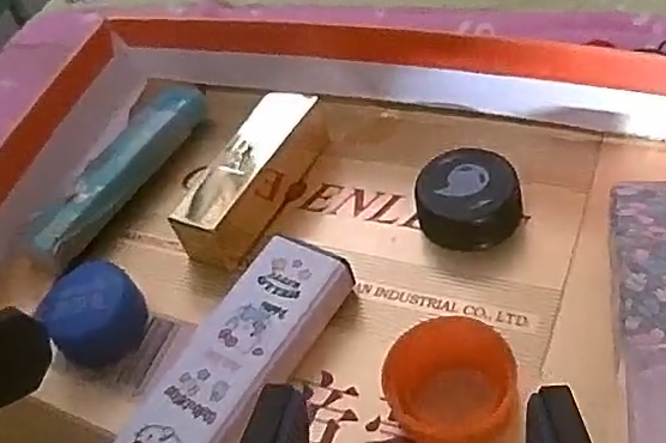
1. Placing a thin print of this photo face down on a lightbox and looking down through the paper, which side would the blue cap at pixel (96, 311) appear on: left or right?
Right
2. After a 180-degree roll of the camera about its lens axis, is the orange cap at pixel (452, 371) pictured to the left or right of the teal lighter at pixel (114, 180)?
Left
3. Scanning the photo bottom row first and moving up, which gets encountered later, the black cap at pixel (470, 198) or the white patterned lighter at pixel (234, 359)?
The black cap
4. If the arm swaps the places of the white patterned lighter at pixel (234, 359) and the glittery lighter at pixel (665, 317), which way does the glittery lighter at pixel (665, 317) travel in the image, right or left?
Left
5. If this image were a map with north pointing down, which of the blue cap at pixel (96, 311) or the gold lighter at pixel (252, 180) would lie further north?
The blue cap
